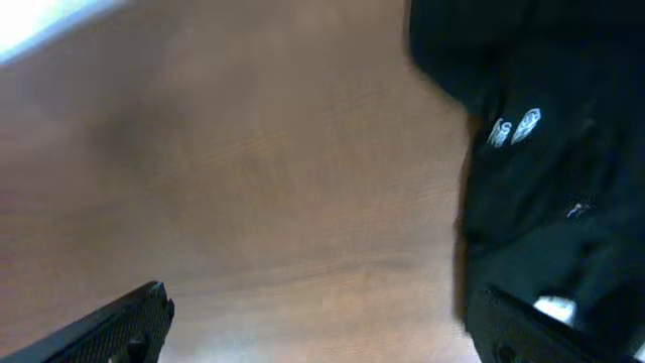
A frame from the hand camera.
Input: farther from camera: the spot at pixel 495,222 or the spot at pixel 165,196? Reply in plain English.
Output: Given the spot at pixel 495,222 and the spot at pixel 165,196, the farther one from the lens is the spot at pixel 165,196.
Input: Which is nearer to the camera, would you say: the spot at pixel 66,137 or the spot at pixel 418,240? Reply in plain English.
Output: Looking at the spot at pixel 66,137 and the spot at pixel 418,240, what sits nearer the lens is the spot at pixel 418,240.
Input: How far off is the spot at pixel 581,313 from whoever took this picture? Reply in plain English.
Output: The estimated depth of the spot at pixel 581,313 from the camera is 30.3 centimeters.
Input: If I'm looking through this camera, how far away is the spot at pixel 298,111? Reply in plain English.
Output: Looking through the camera, the spot at pixel 298,111 is about 37.5 centimeters away.
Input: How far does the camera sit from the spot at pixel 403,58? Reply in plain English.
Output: The distance between the camera and the spot at pixel 403,58 comes out to 34.4 centimeters.
